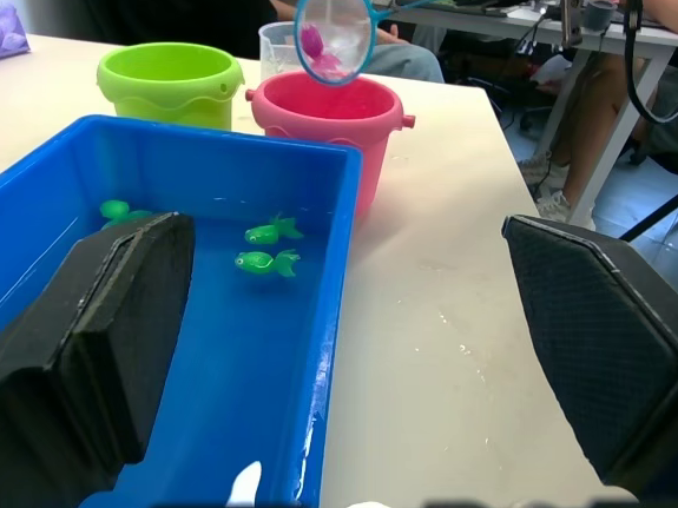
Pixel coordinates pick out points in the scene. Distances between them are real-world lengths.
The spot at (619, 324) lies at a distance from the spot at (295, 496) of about 9.9 cm.
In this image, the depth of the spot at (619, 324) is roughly 6.5 cm.
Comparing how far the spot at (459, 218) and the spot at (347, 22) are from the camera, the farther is the spot at (459, 218).
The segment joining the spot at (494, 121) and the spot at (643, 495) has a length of 56.5 cm.
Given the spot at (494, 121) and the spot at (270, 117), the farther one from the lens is the spot at (494, 121).
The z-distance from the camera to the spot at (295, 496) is 12.7 cm.
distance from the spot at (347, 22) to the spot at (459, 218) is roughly 17.6 cm
